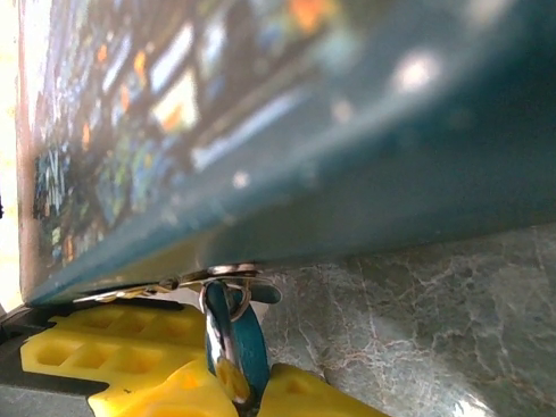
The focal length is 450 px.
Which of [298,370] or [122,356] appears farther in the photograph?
[122,356]

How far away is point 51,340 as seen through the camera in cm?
11.6

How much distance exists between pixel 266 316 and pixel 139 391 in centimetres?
6.3

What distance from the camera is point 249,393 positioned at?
76mm

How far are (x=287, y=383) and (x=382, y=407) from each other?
0.138 feet

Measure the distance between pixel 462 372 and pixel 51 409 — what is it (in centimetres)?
9.0

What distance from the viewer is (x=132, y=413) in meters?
0.068

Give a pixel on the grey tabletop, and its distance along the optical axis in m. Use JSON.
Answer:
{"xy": [480, 338], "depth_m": 0.089}

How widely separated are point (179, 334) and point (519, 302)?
88mm

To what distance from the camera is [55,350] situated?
114 millimetres

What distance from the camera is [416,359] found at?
0.102m

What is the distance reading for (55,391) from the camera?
0.315 ft

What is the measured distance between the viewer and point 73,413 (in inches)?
3.75

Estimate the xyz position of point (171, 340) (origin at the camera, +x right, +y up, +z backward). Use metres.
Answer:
(-0.030, -0.037, -0.123)

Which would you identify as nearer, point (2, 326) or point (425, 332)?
point (425, 332)

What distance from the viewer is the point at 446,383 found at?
96 mm

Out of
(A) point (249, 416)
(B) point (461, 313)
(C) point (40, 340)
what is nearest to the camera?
(A) point (249, 416)

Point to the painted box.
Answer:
(343, 99)

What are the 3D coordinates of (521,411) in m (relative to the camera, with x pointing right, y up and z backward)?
(0.045, -0.038, -0.082)

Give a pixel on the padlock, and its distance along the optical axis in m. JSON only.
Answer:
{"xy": [239, 350], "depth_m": 0.084}
